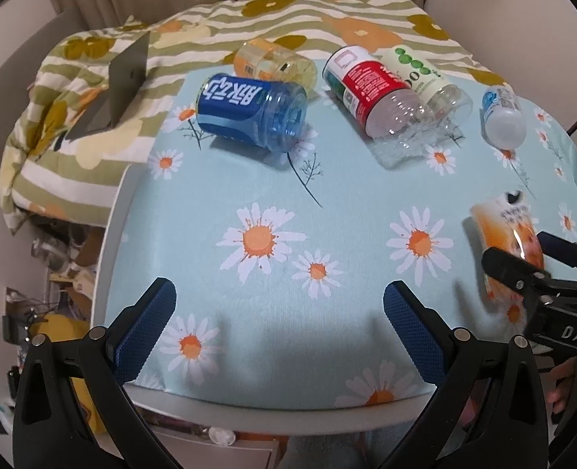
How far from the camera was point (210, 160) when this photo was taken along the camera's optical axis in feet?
0.737

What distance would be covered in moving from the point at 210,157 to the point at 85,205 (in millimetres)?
610

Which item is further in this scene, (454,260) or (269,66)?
(269,66)

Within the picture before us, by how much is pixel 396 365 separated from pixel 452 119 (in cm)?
28.0

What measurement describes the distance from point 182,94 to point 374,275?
308 mm

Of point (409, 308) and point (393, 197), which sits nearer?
point (409, 308)

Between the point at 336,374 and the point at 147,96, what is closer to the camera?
the point at 336,374

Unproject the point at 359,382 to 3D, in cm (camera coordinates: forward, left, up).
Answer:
(14.9, -5.1, -10.7)

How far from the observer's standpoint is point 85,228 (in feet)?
2.379

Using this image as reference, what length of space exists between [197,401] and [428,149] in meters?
0.312

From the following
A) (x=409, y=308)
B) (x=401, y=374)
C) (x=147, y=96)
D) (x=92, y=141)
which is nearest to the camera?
(x=409, y=308)

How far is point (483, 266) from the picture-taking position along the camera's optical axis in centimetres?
12.4

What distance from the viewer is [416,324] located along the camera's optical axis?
83 mm

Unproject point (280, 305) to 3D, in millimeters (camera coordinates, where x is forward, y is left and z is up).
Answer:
(175, 6, -52)

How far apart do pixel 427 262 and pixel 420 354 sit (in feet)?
0.402

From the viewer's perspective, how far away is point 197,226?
0.200 metres

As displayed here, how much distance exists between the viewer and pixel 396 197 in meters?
0.201

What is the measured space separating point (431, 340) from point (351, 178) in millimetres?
164

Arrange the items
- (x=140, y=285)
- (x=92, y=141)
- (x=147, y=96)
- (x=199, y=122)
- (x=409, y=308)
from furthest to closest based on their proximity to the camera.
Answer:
(x=147, y=96), (x=92, y=141), (x=199, y=122), (x=140, y=285), (x=409, y=308)

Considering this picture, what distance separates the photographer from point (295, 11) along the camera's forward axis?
63.5 centimetres

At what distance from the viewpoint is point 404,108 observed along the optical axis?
0.170 m

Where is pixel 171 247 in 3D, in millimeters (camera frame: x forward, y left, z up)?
(195, 100, -13)

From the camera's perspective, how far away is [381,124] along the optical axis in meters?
0.189
